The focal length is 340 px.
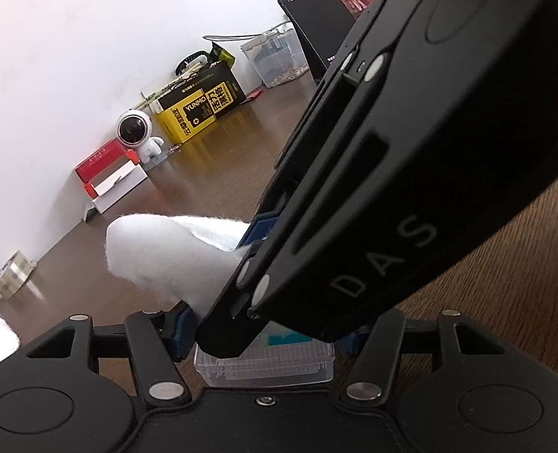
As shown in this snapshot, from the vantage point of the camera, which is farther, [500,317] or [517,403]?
[500,317]

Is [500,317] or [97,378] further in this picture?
[500,317]

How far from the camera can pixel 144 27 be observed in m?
0.67

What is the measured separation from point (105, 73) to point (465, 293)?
0.81m

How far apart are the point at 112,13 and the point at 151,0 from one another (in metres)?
0.10

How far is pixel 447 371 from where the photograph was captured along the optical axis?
65 mm

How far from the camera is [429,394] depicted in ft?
0.19

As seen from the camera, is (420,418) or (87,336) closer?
(420,418)

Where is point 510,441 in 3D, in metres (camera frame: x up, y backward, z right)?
(-0.039, -0.041, 0.042)

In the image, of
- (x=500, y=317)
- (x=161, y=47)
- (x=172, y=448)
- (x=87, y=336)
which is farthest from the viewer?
(x=161, y=47)

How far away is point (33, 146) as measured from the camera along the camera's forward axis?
0.62m

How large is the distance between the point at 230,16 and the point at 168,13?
165mm

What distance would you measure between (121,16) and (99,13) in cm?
5.7

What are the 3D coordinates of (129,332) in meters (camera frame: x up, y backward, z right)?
(-0.031, -0.089, -0.043)

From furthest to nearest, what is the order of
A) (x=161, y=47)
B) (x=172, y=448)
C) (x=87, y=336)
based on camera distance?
(x=161, y=47) > (x=87, y=336) > (x=172, y=448)

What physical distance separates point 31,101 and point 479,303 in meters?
0.86

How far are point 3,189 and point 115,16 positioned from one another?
489mm

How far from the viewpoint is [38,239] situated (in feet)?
2.21

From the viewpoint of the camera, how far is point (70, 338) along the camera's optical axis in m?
0.08

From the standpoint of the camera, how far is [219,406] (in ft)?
0.20

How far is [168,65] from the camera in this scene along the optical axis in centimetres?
73.0

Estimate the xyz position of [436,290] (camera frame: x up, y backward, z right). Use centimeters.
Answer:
(-3.9, -19.0, 9.6)

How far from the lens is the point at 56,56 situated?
23.29 inches
